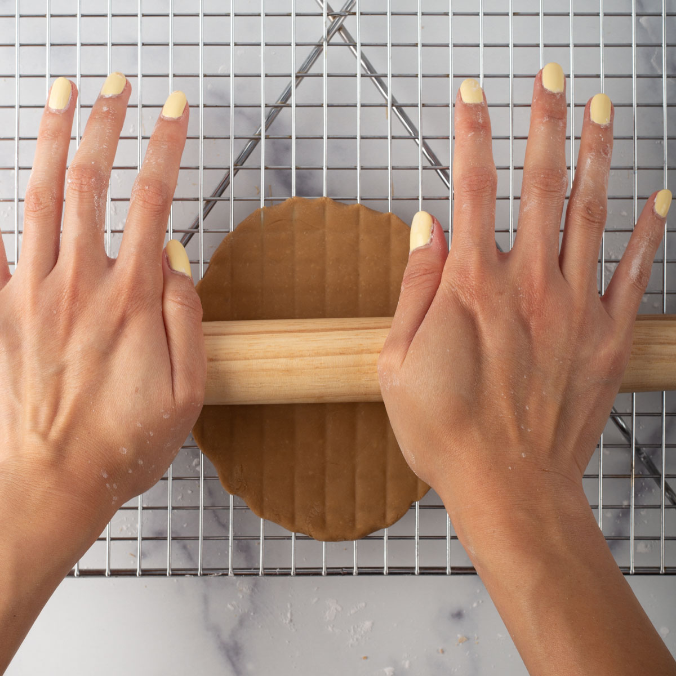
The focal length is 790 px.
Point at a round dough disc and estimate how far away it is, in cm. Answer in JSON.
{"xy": [310, 438], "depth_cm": 38.5}
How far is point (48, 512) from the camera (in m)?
0.308
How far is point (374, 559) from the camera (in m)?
0.443
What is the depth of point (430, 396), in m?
0.312
